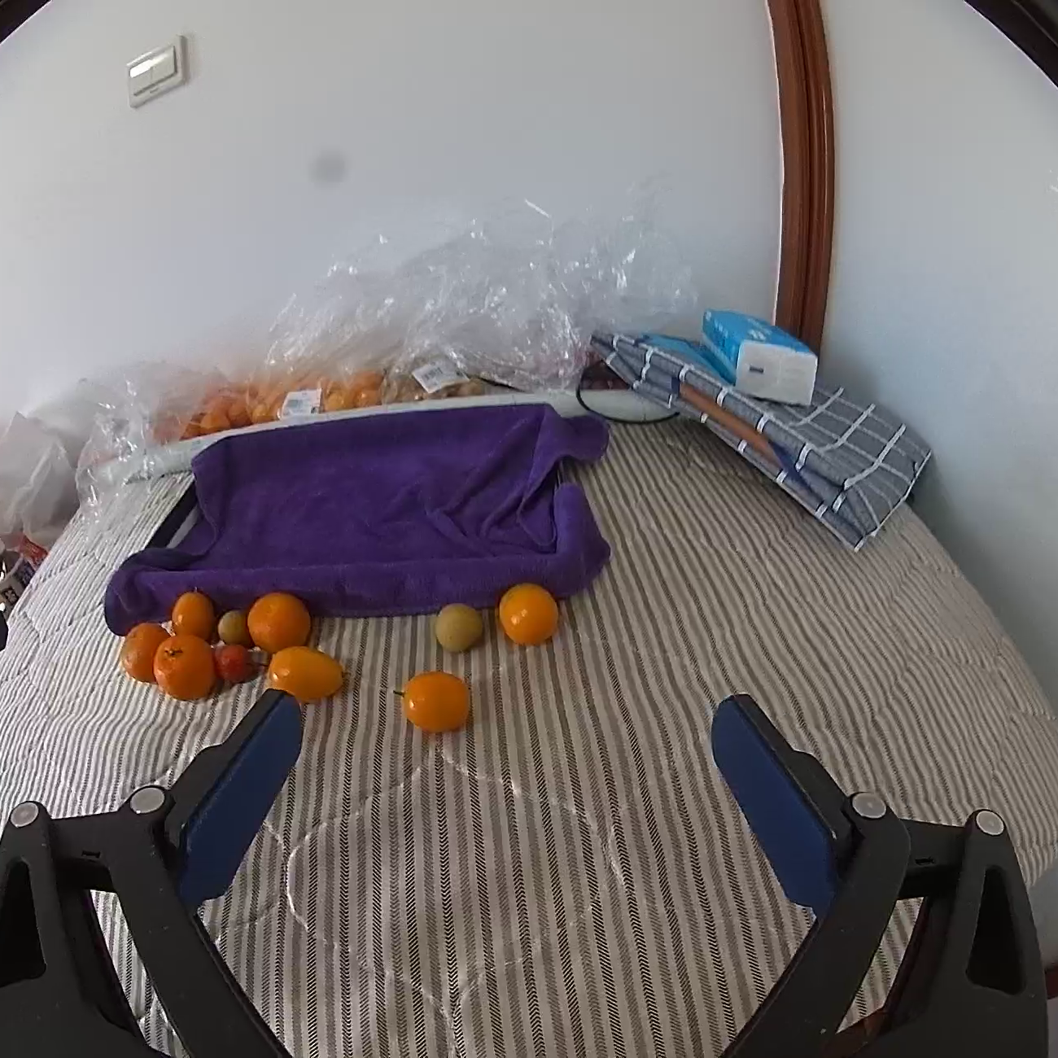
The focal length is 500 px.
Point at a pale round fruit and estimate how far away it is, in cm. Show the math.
Pixel: (458, 627)
Edge pixels: (434, 628), (483, 628)
Apparent size = 483 - 434 = 49 px
Actual size ≈ 2.8 cm
Depth = focal length · actual size / apparent size = 500 · 2.8 / 49 = 28.6 cm
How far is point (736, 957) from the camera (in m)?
0.145
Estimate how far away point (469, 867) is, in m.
0.192
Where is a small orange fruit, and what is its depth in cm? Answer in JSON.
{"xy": [438, 701], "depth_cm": 23.5}
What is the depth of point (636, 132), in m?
0.425
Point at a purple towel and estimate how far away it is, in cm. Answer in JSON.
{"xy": [383, 505], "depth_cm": 37.9}
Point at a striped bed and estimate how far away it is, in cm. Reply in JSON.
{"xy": [579, 815], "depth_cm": 20.8}
